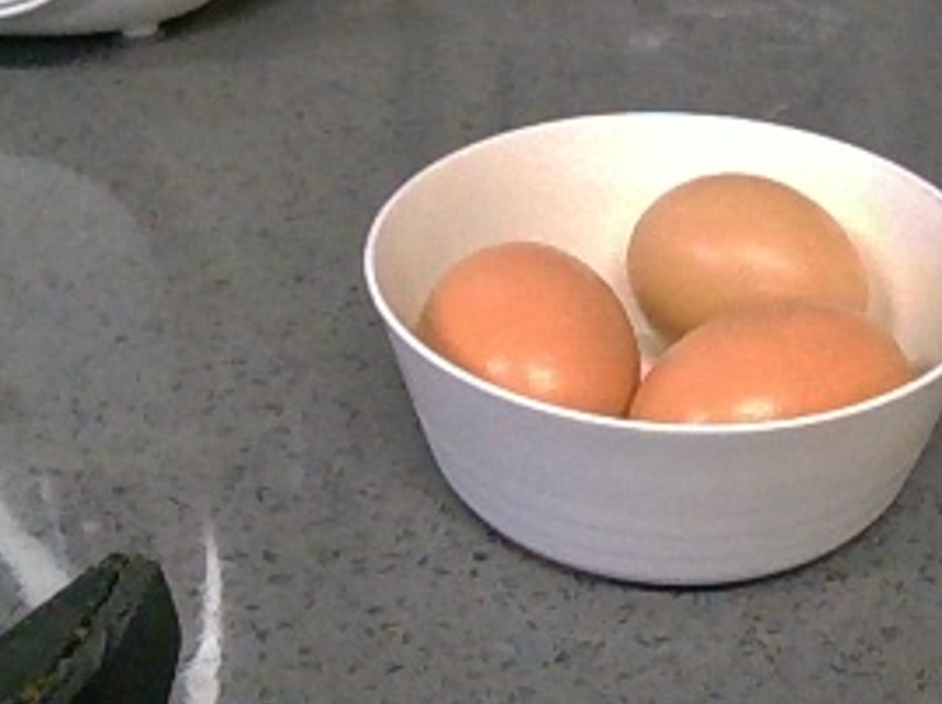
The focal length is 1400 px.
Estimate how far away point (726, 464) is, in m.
0.223
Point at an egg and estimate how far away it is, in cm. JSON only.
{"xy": [516, 313], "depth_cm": 25.7}
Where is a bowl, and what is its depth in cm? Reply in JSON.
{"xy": [625, 499], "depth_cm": 23.2}
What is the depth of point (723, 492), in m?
0.229
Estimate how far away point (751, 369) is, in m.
0.241
